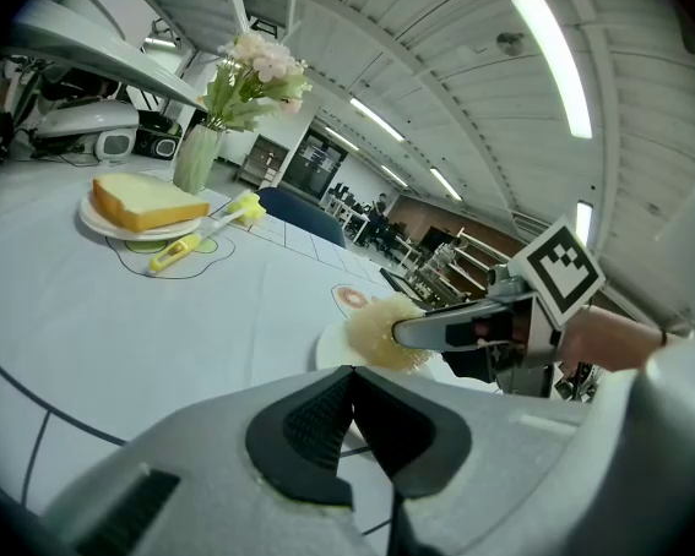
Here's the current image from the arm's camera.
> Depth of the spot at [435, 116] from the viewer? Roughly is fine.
2.2 meters
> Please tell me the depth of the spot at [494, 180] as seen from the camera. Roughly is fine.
2.5 meters
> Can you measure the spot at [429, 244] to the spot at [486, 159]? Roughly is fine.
2.3 meters
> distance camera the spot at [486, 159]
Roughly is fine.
2.2 meters
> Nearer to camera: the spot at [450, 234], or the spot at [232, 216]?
the spot at [232, 216]
